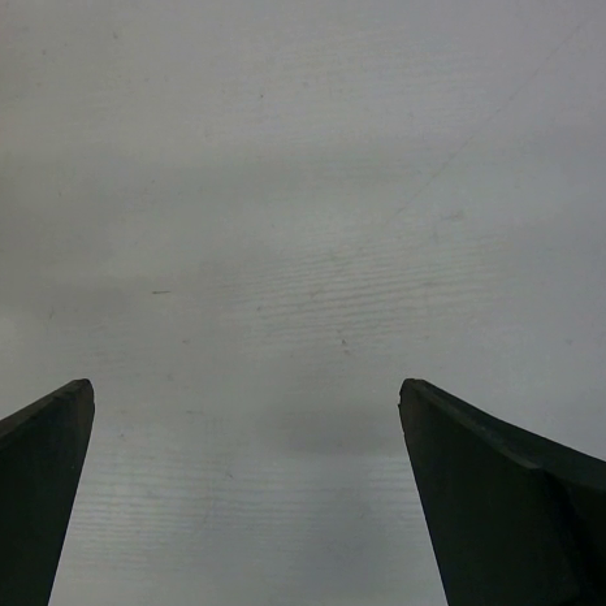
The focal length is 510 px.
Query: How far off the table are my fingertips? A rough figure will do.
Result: ~10 cm
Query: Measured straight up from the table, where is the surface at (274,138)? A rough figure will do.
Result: ~0 cm
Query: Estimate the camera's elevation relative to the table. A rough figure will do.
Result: ~25 cm
